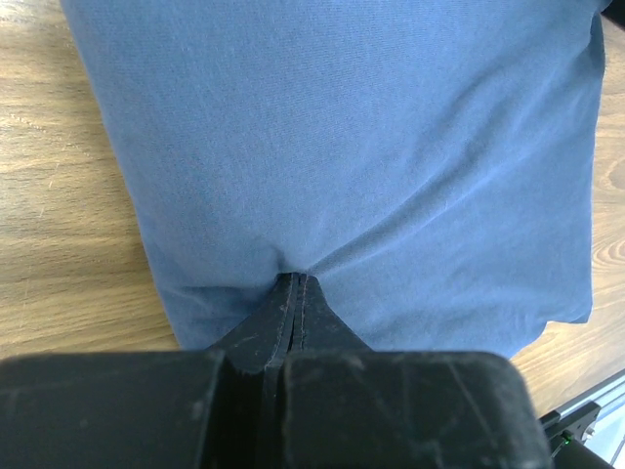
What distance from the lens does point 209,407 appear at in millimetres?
34

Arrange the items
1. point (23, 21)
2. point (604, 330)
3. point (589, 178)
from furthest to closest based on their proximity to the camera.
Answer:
point (604, 330) > point (589, 178) > point (23, 21)

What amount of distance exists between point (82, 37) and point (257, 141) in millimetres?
52

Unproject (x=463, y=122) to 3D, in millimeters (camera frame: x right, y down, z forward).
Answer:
(65, -51, 166)

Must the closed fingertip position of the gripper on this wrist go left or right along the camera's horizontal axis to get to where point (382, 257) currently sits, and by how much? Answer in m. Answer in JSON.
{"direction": "right", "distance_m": 0.035}

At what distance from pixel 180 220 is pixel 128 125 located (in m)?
0.031

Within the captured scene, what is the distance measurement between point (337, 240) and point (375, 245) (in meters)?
0.020

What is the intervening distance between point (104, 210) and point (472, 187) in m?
0.152

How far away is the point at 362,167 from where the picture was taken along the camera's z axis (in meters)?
0.145

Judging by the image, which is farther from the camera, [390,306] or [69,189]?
[390,306]

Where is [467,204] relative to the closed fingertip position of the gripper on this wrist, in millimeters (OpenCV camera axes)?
(79, -33, 34)

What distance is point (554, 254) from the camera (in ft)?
0.773

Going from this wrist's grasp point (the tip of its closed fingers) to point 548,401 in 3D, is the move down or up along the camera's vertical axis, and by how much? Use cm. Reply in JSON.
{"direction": "down", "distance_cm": 15.0}

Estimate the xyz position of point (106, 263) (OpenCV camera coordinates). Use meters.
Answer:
(-0.067, 0.007, 0.122)

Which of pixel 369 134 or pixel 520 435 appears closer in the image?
pixel 520 435

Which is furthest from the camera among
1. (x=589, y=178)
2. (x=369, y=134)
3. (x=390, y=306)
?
(x=589, y=178)

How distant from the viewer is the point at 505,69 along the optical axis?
0.556 ft

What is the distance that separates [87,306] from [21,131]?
0.182ft

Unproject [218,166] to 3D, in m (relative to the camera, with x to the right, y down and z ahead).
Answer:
(-0.030, -0.023, 0.118)

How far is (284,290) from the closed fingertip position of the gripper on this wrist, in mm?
30

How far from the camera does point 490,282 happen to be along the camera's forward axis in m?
0.211

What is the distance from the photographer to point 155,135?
0.354 feet

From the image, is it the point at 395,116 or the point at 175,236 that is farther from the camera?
the point at 395,116

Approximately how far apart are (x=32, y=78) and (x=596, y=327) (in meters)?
0.474

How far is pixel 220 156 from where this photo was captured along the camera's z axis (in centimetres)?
11.8

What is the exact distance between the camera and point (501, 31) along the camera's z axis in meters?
0.161

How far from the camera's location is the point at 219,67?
0.110 m
